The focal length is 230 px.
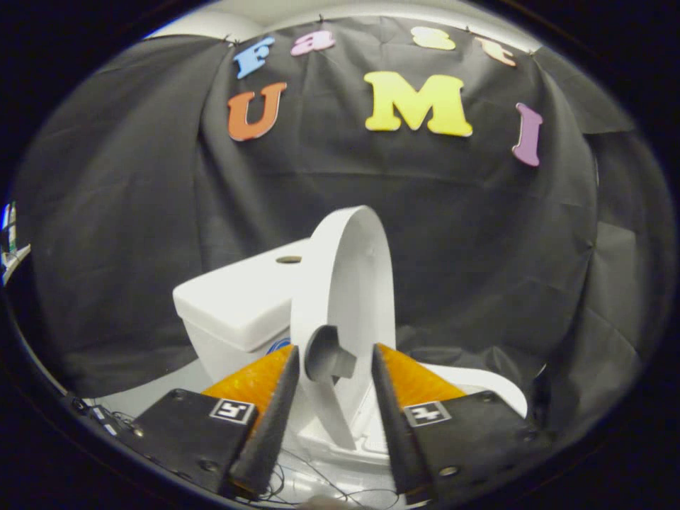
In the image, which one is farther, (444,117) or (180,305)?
(444,117)

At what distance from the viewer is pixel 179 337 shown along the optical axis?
2.864ft

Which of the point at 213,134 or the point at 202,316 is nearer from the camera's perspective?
the point at 202,316

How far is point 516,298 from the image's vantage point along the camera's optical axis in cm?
77.9

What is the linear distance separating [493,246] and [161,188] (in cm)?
141.9

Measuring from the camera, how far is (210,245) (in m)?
1.004

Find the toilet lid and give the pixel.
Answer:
[347, 283]

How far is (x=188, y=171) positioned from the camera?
80.5cm

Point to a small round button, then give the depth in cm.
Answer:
(288, 259), 36.1 cm

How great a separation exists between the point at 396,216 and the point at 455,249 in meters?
0.288

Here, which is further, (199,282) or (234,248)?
(234,248)

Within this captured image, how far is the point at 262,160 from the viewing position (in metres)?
0.903

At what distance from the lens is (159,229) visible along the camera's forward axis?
29.76 inches

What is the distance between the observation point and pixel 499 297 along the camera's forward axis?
82.6 cm

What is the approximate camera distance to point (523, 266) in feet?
2.420

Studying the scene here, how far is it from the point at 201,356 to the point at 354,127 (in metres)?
0.922

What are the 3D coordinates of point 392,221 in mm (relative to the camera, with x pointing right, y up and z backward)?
(205, 151, -867)

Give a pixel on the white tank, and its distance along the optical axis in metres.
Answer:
(237, 301), 0.202 metres

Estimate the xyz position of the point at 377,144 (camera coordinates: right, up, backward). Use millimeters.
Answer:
(139, 480, -764)

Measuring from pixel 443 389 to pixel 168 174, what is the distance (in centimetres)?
112.1
